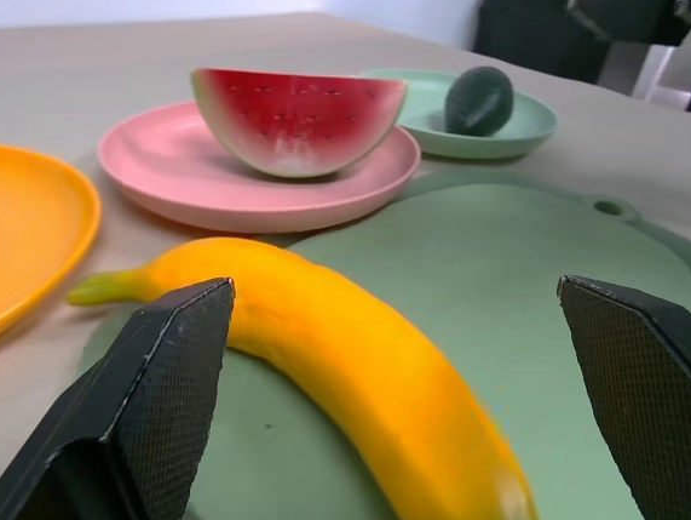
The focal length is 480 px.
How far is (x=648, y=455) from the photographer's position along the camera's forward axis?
70 mm

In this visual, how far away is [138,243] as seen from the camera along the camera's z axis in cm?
20.8

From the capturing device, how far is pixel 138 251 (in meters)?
0.203

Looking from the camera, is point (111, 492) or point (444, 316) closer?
point (111, 492)

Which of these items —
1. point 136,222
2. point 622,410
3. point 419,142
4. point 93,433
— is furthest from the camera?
point 419,142

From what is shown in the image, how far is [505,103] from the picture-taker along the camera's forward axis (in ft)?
1.139

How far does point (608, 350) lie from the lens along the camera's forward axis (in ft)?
0.261

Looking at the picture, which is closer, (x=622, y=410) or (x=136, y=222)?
(x=622, y=410)

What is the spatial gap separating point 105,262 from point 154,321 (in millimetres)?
139

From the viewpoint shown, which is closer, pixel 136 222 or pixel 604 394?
pixel 604 394

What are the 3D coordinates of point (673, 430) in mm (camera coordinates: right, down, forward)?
(45, 23, 64)

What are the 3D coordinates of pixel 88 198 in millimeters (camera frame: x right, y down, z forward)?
(-111, -27, 206)

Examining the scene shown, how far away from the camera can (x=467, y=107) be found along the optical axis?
13.60 inches

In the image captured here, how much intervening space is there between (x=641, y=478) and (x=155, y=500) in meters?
0.071

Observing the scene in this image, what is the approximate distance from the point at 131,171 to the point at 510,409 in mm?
218

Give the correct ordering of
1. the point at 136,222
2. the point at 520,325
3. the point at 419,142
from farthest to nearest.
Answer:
the point at 419,142 > the point at 136,222 > the point at 520,325

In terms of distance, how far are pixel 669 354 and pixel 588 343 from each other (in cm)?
2.1

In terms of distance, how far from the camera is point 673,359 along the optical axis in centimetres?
6.4

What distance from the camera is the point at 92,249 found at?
0.650 feet

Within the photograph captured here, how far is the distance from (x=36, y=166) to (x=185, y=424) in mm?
211

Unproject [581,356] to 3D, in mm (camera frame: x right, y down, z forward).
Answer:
(44, 18, 88)

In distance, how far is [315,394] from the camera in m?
0.122

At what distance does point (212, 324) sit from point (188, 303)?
1.2 centimetres
